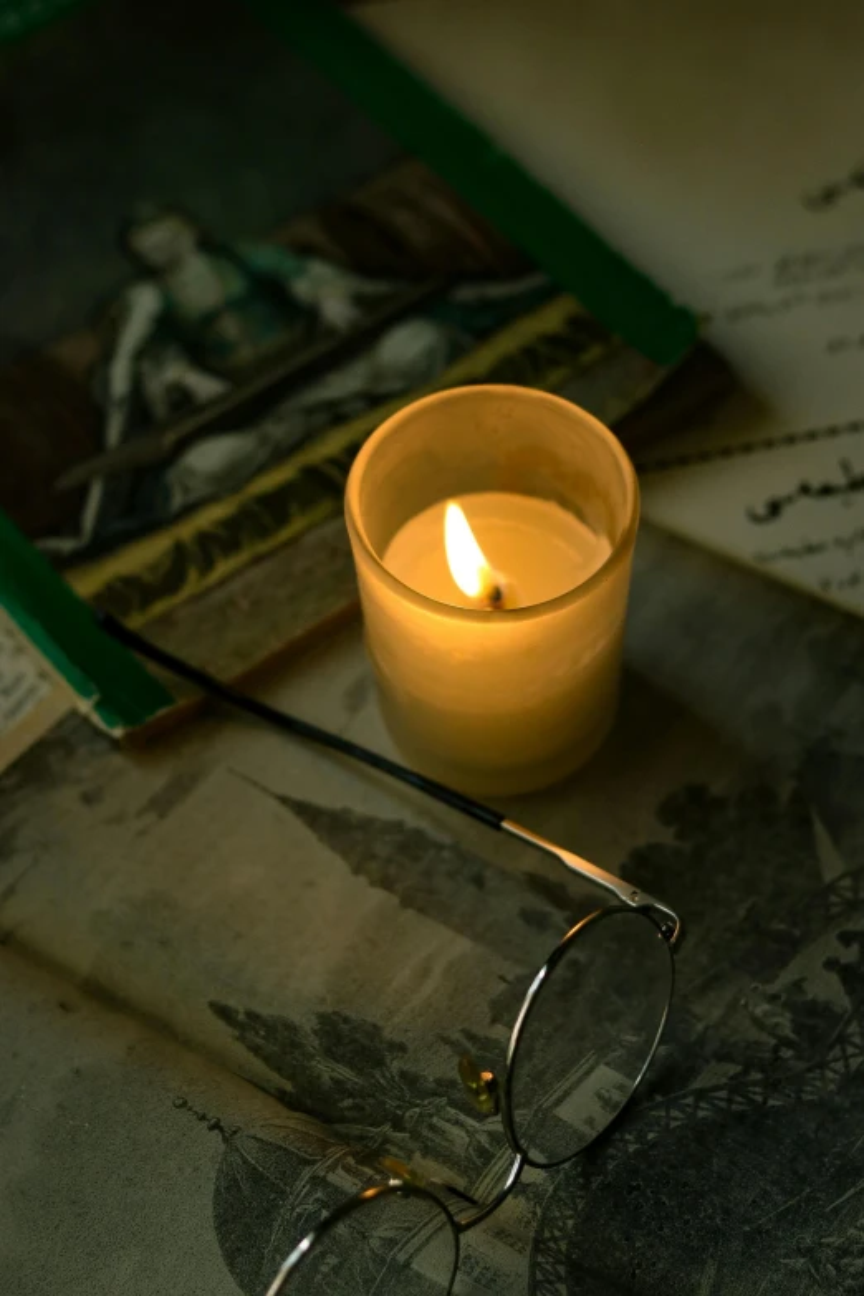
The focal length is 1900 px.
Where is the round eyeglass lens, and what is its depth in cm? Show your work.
Pixel: (588, 1035)
Endpoints: (532, 1164), (638, 912)
Apparent span = √((638 - 532)² + (1164 - 912)²) = 273 px
True span ≈ 5.1 cm
Depth = focal length × true span / apparent span = 1900 × 5.1 / 273 = 35.5 cm
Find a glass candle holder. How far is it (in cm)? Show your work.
Pixel: (542, 568)
Endpoints: (489, 386), (502, 793)
Apparent span = √((502 - 489)² + (793 - 386)²) = 407 px
True span ≈ 7.9 cm
Depth = focal length × true span / apparent span = 1900 × 7.9 / 407 = 36.9 cm
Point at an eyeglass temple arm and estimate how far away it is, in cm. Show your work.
Pixel: (384, 767)
Endpoints: (96, 618), (677, 921)
Apparent span = √((677 - 96)² + (921 - 618)²) = 655 px
True span ≈ 13.4 cm
Depth = focal length × true span / apparent span = 1900 × 13.4 / 655 = 38.9 cm
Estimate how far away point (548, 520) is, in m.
0.390
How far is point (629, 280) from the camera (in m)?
0.440
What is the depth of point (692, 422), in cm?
42.8
